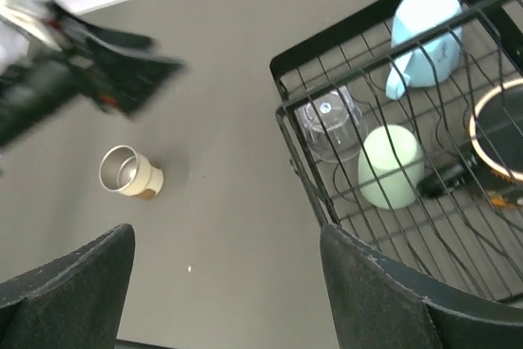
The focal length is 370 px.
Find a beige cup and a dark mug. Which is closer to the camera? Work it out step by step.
Beige cup: pixel (118, 169), depth ≈ 63.9 cm
Dark mug: pixel (496, 166), depth ≈ 33.9 cm
Depths: 33.9 < 63.9
Closer: dark mug
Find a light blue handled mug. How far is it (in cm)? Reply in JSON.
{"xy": [427, 6], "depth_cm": 41.4}
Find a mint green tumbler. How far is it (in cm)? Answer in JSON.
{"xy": [397, 188], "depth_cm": 41.3}
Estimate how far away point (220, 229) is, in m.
0.586
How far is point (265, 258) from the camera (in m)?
0.543
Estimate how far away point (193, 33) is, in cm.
72.9
